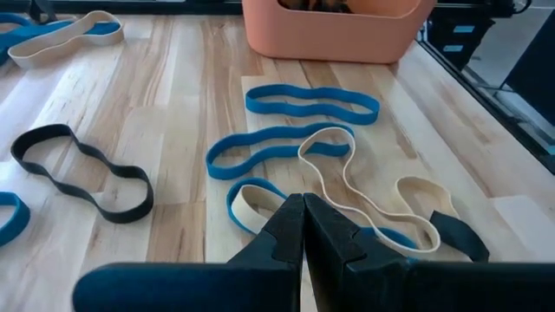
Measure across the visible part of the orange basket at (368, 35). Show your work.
True span ≈ 23.7 cm
Edges: (246, 31), (417, 31)
Apparent span = 417 - 246 = 171 px
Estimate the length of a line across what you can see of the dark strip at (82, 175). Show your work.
True span ≈ 4.7 cm
Edges: (70, 195), (98, 150)
Apparent span = √((98 - 70)² + (195 - 150)²) = 53 px
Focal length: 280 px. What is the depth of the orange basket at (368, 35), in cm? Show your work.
Depth = focal length · true span / apparent span = 280 · 23.7 / 171 = 38.8 cm
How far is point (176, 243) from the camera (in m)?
0.215
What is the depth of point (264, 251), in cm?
6.2
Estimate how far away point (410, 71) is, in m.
0.417
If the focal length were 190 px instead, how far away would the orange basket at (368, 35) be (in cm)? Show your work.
Depth = focal length · true span / apparent span = 190 · 23.7 / 171 = 26.3 cm
